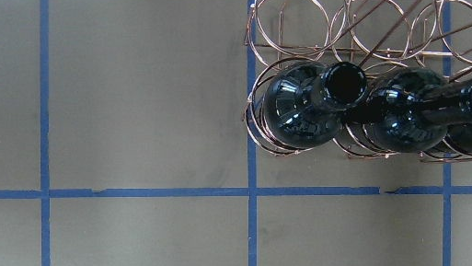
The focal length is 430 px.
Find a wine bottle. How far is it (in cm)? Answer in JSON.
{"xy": [318, 86], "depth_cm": 26.4}
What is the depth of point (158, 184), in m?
0.504
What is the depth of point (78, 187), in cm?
50.1
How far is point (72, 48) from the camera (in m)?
0.496
